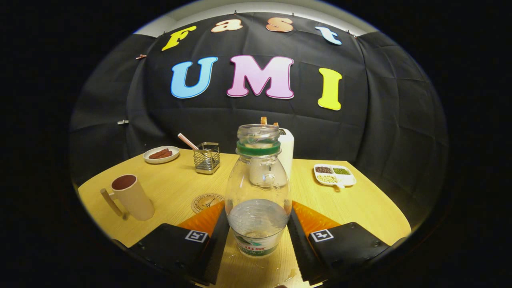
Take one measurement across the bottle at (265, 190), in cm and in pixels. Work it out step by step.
Physical size ≈ 5.2 cm
Endpoints: (225, 190), (290, 190)
Size in the image = 290 - 225 = 65 px
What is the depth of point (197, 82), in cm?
61.0
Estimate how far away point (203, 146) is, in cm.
46.2
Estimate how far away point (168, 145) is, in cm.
80.8
